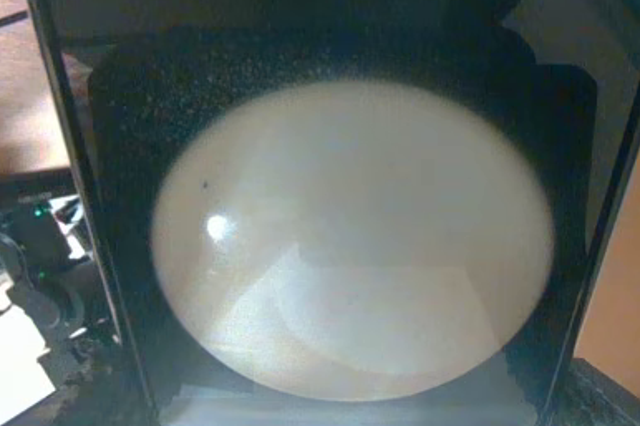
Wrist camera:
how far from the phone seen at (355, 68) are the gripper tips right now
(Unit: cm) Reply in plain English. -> That's about 5.7 centimetres.
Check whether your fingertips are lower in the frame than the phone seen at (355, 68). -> Yes.
